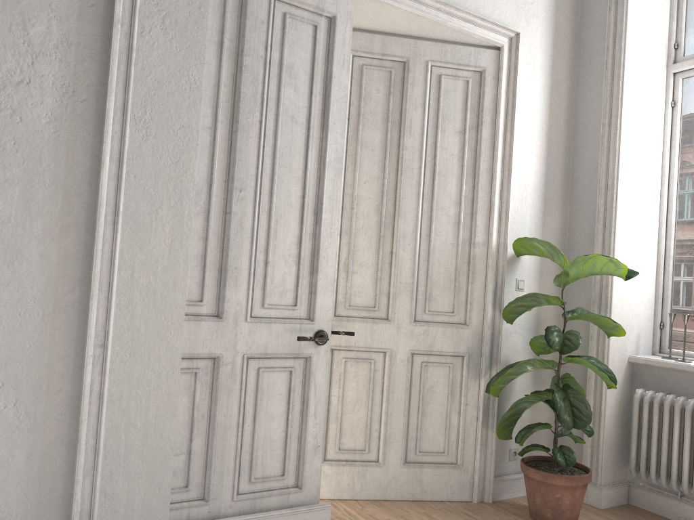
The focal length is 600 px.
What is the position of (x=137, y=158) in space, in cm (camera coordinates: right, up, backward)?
(-91, 46, -260)

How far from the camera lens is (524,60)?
3.86 metres

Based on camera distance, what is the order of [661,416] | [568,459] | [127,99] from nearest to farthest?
[127,99] → [568,459] → [661,416]

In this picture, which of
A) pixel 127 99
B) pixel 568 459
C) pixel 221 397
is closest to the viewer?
pixel 127 99

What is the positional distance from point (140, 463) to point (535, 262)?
2649 mm

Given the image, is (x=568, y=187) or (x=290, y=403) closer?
(x=290, y=403)

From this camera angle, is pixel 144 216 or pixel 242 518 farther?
pixel 242 518

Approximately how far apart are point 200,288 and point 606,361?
255 centimetres

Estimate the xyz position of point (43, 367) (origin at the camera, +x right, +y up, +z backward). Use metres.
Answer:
(-1.22, -0.41, -2.41)

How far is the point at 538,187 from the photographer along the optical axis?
3.94 m

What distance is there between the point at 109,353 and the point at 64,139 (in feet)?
2.95

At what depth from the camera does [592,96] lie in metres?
4.01

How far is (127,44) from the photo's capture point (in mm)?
2570

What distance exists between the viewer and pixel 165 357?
2.67 metres

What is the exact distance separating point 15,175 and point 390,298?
6.86 feet

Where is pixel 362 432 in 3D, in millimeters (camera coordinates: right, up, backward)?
(91, -1004, -3593)

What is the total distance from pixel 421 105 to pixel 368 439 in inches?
80.7

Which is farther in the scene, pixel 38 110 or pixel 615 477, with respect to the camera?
pixel 615 477

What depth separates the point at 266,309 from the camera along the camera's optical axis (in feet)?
9.74

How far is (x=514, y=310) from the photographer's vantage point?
143 inches

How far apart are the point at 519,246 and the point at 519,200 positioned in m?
0.33

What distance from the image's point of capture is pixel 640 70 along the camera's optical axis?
3.91 metres

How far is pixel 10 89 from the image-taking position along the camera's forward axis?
235 cm
